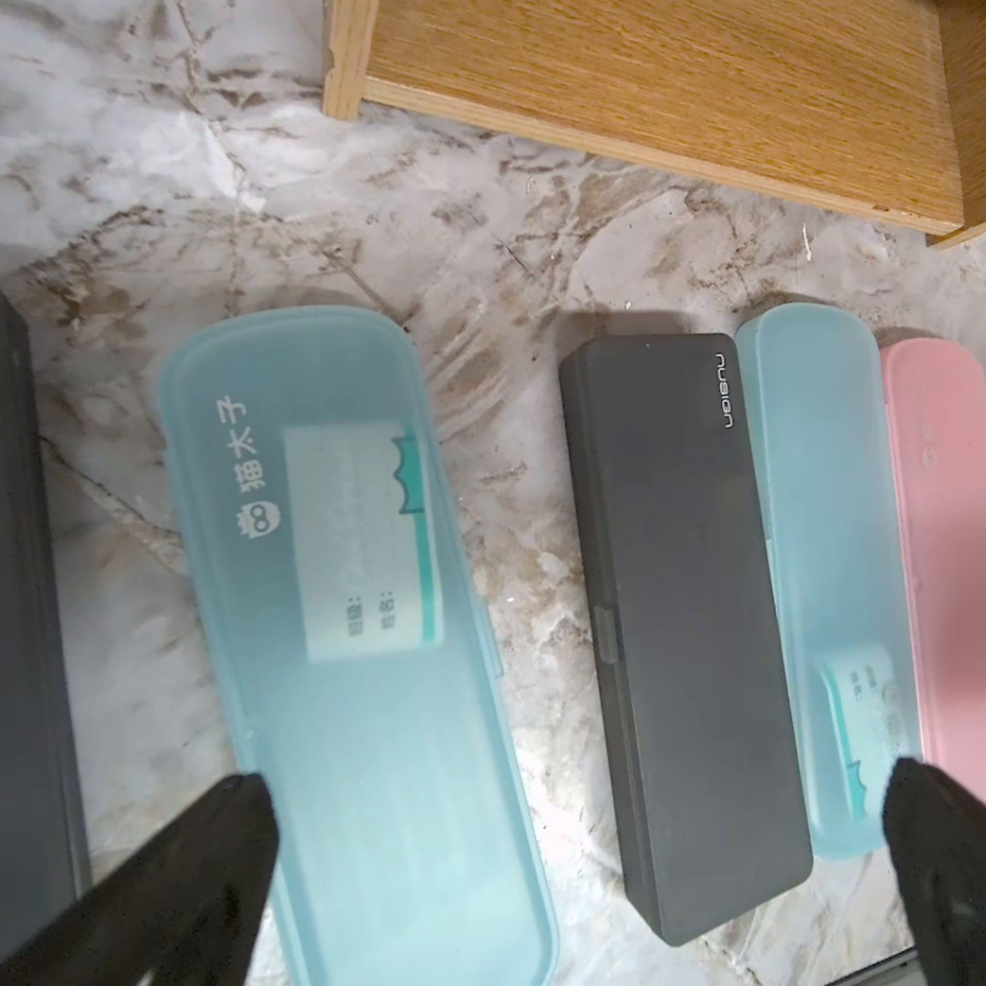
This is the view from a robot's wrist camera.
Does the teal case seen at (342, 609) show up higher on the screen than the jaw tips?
Yes.
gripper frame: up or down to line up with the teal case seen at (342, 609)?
To aim directly at the teal case seen at (342, 609), the end effector must shift, in its own frame, down.
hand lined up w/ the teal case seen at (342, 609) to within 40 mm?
No.
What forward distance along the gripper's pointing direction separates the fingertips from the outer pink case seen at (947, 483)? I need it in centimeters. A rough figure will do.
It's 21 cm.
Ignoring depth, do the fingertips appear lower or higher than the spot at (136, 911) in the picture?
In the picture, the fingertips appear higher than the spot at (136, 911).
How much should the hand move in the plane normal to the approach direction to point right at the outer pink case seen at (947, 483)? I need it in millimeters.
You'd move 181 mm to the right and 70 mm down.
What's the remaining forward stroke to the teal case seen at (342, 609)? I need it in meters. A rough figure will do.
I'd say 0.08 m.
